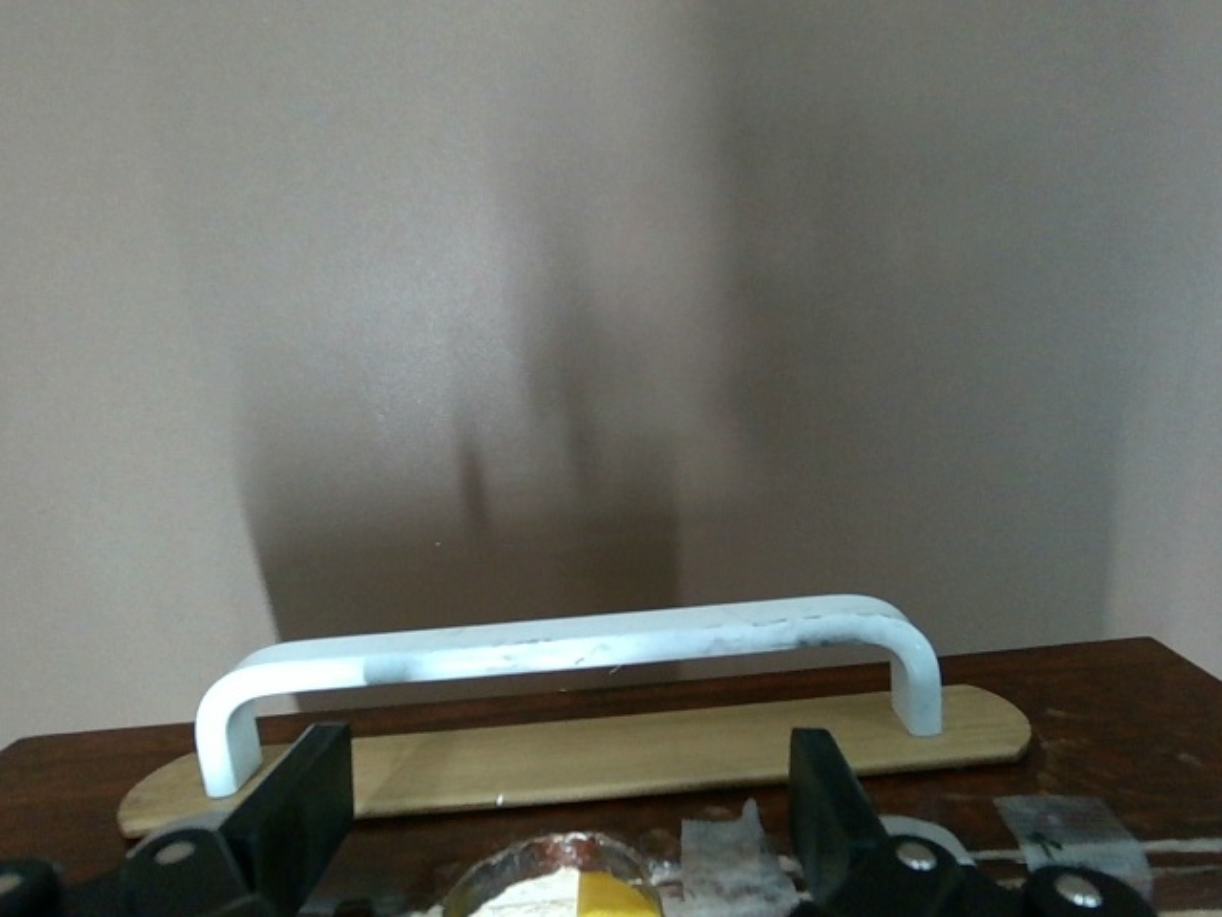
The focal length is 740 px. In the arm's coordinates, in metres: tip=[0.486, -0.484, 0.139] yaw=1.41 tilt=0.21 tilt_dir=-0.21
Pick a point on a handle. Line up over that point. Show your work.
Handle: at (573, 650)
Going straight down, the gripper lands at: (594, 514)
Error right in the image ≈ 0.001 m
Error up in the image ≈ 0.018 m, ignoring height (the point only appears below the landing spot because of the viewpoint)
Image right, in the arm's axes = (cos(yaw), sin(yaw)) = (cos(1.41), sin(1.41)) = (0.160, 0.987)
Image up, in the arm's axes = (-sin(yaw), cos(yaw)) = (-0.987, 0.160)
Move = error right × image right + error up × image up = 0.001 × (0.160, 0.987) + 0.018 × (-0.987, 0.160) = (-0.018, 0.004) m
Target = tip + move = (0.486, -0.484) + (-0.018, 0.004) = (0.468, -0.480) m
Length of the move = √((-0.018)² + 0.004²) = 0.018 m
Lined up already (within 0.02 m)? 0.018 < 0.02, so yes
